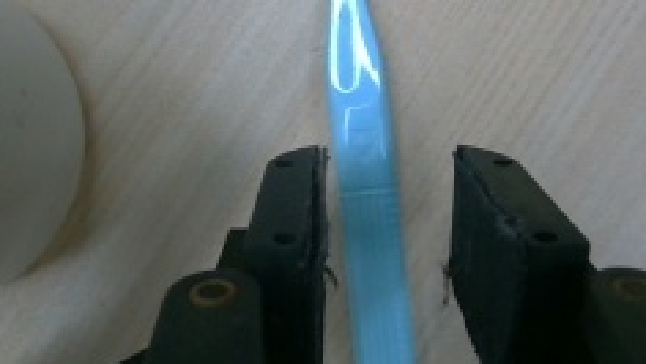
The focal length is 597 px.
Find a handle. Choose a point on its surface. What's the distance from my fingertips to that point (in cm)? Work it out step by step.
Where the fingertips would meet: at (393, 192), depth: about 11.4 cm
Handle: at (356, 47), depth: about 12.1 cm
Forward = object depth - fingertip depth = 12.1 - 11.4 = 0.7 cm
Right of the fingertips: about -0.7 cm
Down from the fingertips: about -2.9 cm
Total distance = sqrt(forward^2 + right^2 + down^2) = sqrt(0.7^2 + (-0.7)^2 + (-2.9)^2) = 3.1 cm
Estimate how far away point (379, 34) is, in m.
0.124
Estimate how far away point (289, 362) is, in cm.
7.6
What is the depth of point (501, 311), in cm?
7.8
